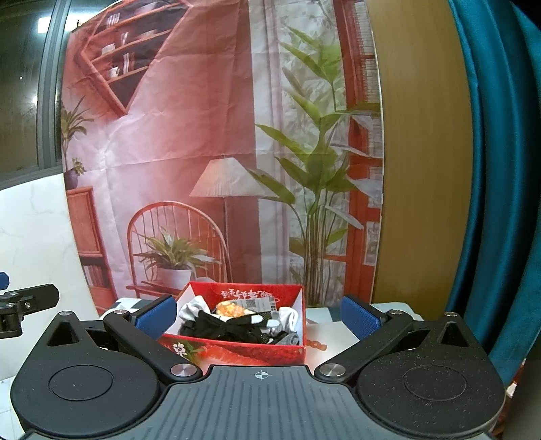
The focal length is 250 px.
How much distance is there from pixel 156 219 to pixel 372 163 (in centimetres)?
74.8

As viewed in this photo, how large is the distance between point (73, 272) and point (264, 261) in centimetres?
104.6

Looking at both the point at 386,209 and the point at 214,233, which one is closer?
the point at 386,209

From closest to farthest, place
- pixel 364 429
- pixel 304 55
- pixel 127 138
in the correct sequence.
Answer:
1. pixel 364 429
2. pixel 304 55
3. pixel 127 138

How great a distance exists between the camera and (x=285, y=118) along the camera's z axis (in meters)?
0.690

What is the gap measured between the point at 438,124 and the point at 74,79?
1357 millimetres

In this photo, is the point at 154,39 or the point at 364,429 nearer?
the point at 364,429

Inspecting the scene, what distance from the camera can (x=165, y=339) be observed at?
45.4cm

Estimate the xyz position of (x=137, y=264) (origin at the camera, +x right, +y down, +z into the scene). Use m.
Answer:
(-0.488, 0.112, 0.926)

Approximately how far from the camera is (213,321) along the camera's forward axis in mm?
518

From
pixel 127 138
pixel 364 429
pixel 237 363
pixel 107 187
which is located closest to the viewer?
pixel 364 429

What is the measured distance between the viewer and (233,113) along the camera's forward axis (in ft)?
2.308

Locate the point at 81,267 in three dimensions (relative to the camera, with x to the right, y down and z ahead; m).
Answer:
(-0.849, 0.146, 0.980)

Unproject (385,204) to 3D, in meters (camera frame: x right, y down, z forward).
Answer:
(0.397, -0.099, 0.721)

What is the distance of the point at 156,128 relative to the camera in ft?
2.446

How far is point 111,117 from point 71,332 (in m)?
0.961

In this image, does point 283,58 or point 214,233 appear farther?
point 214,233

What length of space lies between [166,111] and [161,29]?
0.334m

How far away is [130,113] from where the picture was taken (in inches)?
29.00

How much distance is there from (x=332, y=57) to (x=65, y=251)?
4.758ft

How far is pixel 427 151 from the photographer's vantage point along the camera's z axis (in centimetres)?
57.6

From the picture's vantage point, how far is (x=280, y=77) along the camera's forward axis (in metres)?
0.649

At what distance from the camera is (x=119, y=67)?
676 millimetres
